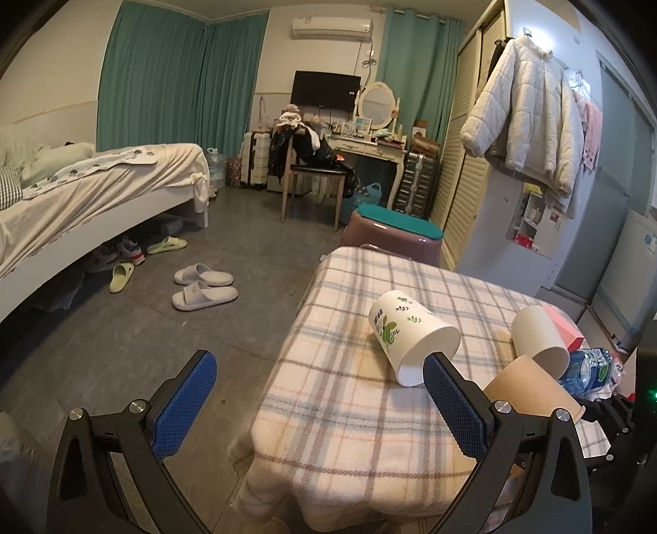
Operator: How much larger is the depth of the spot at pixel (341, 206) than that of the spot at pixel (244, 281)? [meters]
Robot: About 0.58 m.
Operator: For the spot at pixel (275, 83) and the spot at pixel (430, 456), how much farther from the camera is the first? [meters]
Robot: About 2.13 m.
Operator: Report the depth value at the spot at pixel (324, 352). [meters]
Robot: About 0.24 m.
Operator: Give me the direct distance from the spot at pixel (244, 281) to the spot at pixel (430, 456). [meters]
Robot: About 1.15 m.
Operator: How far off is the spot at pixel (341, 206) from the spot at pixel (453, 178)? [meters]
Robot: About 0.97 m.
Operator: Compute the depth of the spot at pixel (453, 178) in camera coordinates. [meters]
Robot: About 1.72 m.
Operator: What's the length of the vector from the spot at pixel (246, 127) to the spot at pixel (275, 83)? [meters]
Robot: About 0.69 m.
